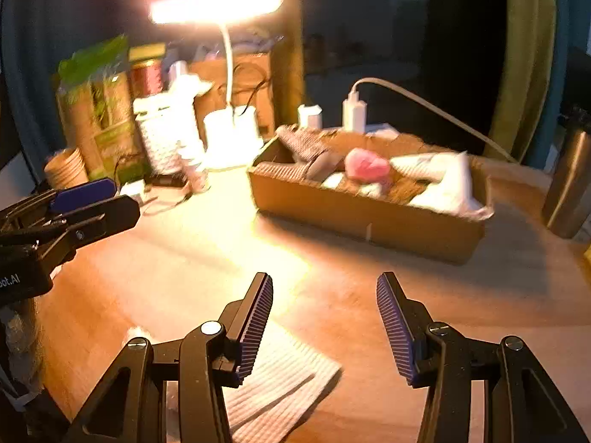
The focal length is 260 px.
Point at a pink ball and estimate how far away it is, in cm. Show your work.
Location: (367, 164)
Endpoints: (344, 162), (389, 172)
Apparent size = sqrt((389 - 344)^2 + (172 - 162)^2) = 46 px
Physical size ≈ 5.5 cm
Depth = focal length * physical size / apparent size = 260 * 5.5 / 46 = 31.1 cm
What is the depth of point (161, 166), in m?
0.381
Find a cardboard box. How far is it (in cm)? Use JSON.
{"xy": [361, 220], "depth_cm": 26.0}
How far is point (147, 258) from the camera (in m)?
0.260
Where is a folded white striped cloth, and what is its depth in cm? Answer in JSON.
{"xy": [281, 386], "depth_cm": 16.2}
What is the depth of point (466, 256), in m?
0.237
